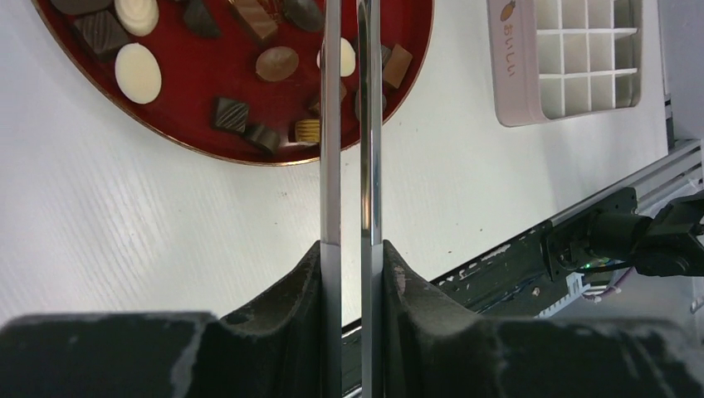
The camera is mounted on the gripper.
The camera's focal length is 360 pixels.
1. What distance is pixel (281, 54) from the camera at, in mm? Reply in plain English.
I'd estimate 286 mm.
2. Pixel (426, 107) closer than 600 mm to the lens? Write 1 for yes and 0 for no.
1
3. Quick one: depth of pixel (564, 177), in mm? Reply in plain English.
Approximately 470 mm.
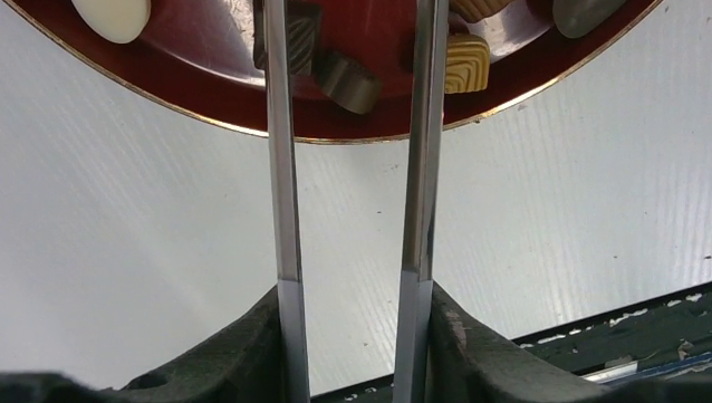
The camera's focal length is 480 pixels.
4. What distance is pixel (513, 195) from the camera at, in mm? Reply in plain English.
I'd estimate 249 mm.
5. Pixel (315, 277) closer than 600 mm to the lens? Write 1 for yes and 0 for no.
1
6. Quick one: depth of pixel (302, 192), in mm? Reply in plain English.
Approximately 243 mm.
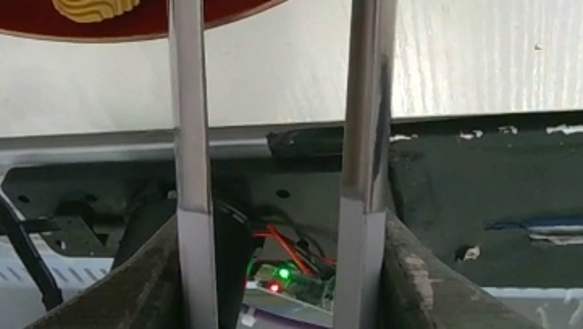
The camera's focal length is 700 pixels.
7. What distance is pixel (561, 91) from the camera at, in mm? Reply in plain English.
I'd estimate 262 mm.
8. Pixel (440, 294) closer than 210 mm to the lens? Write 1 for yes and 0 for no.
1
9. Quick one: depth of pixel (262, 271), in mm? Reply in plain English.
Approximately 373 mm.
